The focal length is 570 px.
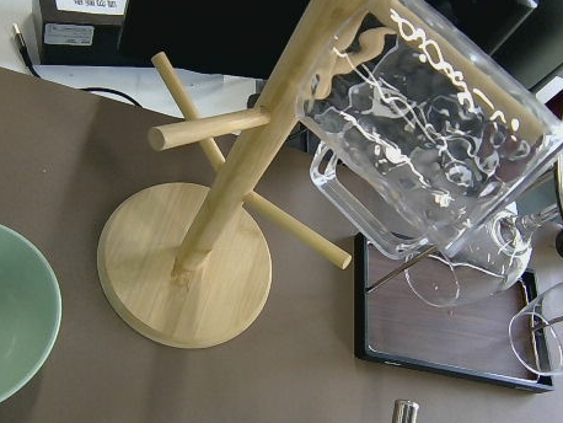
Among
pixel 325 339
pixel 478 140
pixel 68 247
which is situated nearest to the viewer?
pixel 478 140

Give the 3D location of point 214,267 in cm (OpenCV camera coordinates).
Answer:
(-5.7, 4.8, 48.4)

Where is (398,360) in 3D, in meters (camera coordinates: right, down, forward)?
(0.105, 0.134, 0.508)

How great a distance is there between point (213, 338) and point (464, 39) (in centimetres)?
31.0

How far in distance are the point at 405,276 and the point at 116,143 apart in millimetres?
304

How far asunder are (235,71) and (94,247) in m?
0.231

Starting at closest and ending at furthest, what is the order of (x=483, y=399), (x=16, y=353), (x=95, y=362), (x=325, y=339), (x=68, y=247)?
(x=16, y=353), (x=95, y=362), (x=68, y=247), (x=325, y=339), (x=483, y=399)

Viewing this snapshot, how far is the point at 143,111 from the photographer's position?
1.792 ft

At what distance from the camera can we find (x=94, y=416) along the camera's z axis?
0.404 m

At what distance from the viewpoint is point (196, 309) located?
1.512 ft

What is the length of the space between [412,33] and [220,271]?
29.8 centimetres

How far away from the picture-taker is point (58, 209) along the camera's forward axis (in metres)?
0.467

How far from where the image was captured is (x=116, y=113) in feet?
1.748

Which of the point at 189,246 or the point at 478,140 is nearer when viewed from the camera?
the point at 478,140

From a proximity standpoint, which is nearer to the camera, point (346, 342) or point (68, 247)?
point (68, 247)

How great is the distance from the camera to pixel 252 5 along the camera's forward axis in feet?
1.633

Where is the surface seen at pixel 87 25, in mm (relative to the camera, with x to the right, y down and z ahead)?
(-210, -202, 620)

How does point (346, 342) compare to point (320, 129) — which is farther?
point (346, 342)

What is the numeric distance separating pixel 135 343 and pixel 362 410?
0.660ft

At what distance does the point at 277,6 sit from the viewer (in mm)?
504

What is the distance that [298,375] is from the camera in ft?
1.573

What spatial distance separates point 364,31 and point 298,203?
0.332 m

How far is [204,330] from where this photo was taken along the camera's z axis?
456 millimetres
